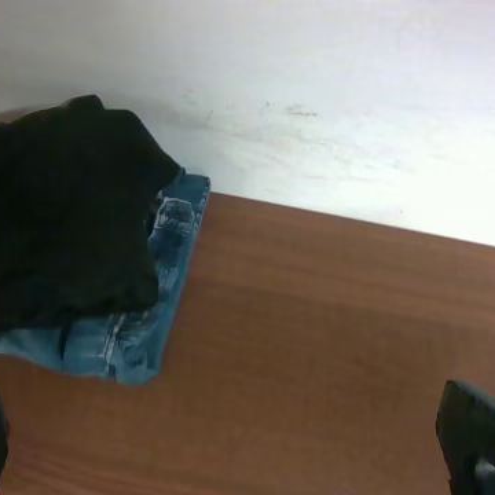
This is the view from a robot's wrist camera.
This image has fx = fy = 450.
Give the along-axis distance from the fingertip plane to the cloth located at (109, 345).
Answer:
0.298 m.
How far is the black garment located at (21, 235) from the end effector fingertips?
Answer:
0.397 m.
What's the lateral misalignment of the cloth located at (109, 345) relative to the jaws?
Answer:
0.120 m to the left.
